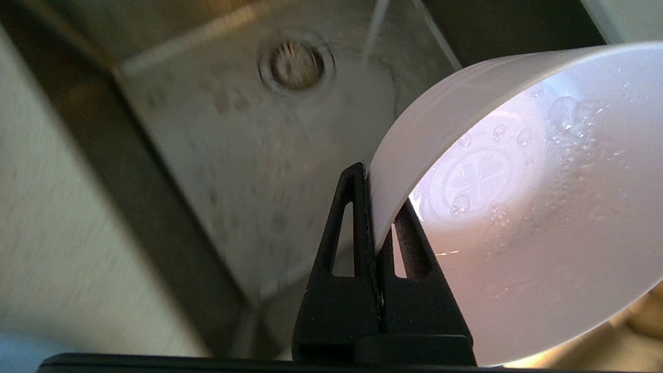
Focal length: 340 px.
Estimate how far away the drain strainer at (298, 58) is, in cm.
54.5
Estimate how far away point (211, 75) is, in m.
0.49
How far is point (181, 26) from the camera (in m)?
0.47
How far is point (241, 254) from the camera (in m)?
0.49
